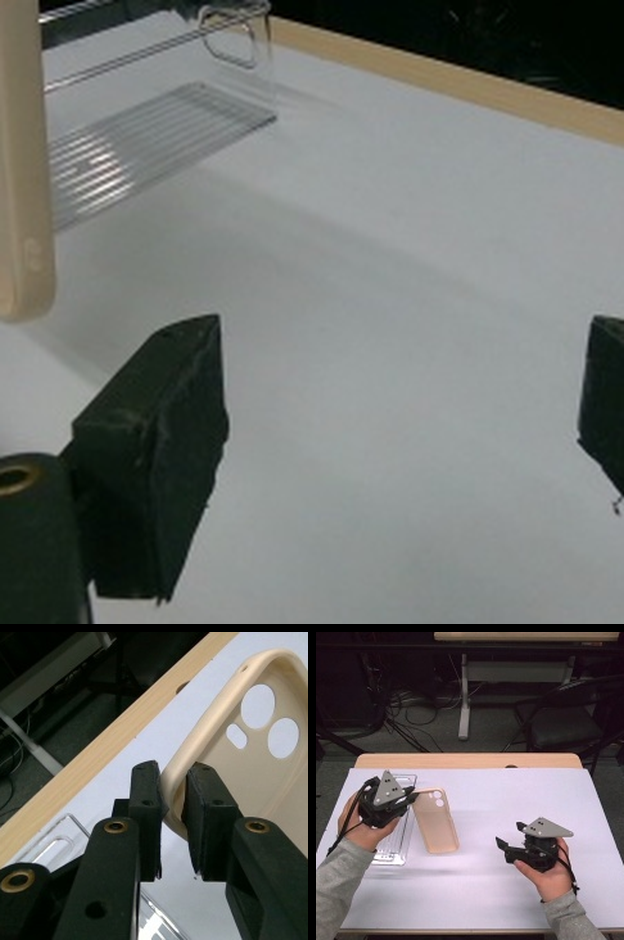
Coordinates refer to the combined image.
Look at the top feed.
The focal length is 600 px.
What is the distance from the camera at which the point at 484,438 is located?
0.220m

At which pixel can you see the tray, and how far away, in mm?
[111, 141], 401 mm

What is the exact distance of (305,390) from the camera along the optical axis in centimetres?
24.2

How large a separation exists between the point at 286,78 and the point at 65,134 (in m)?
0.164

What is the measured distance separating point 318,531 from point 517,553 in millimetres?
65

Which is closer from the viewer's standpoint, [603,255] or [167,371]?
[167,371]

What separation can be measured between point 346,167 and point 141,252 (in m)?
0.132

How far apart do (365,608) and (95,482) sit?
137mm

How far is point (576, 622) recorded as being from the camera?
17.1 cm

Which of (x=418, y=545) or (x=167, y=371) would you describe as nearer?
(x=167, y=371)

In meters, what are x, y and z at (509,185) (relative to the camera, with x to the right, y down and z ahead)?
(0.114, -0.072, 0.340)

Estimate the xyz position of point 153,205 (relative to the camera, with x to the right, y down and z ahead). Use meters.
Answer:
(-0.089, -0.060, 0.346)

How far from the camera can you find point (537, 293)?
27.4 cm

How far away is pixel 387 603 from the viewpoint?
18.0 cm

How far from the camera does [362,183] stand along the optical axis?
0.350 metres

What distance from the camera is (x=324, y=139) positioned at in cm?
39.1

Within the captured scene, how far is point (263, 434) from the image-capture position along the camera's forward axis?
0.229 meters

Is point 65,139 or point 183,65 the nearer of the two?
point 65,139
